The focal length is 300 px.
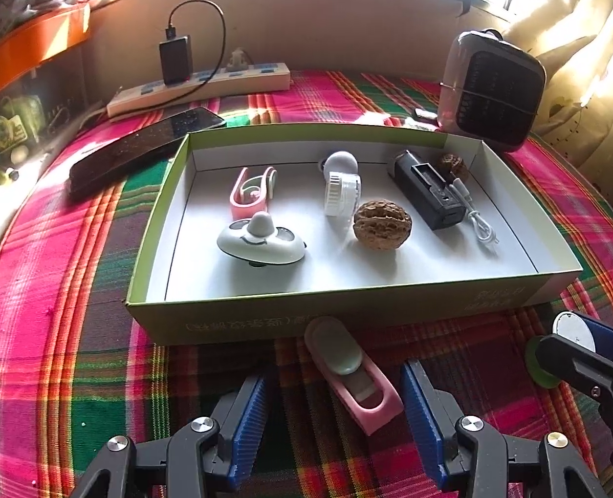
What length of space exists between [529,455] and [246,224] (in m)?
0.152

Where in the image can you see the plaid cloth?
[67, 348]

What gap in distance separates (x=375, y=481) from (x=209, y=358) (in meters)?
0.090

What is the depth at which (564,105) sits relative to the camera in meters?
0.415

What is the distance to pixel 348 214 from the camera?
0.178m

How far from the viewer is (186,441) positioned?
66 millimetres

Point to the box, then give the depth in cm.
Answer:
(384,305), 11.9 cm

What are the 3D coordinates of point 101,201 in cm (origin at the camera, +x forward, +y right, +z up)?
(20.4, -16.8, 4.4)

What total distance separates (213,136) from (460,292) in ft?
0.615

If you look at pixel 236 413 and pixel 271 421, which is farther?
pixel 271 421

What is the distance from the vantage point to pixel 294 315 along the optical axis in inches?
4.61

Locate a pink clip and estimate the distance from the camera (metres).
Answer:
(353, 379), 0.103 metres

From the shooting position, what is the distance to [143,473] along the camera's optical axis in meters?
0.058

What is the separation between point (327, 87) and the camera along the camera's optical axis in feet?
1.261

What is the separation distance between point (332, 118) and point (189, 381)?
0.914 feet

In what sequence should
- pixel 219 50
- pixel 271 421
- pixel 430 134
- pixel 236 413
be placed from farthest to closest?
pixel 219 50 → pixel 430 134 → pixel 271 421 → pixel 236 413

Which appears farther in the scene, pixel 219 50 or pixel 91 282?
pixel 219 50

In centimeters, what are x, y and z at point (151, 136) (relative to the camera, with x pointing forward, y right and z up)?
(25.4, -15.2, 11.3)

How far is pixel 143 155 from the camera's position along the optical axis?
0.753 feet

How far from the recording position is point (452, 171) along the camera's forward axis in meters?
0.207
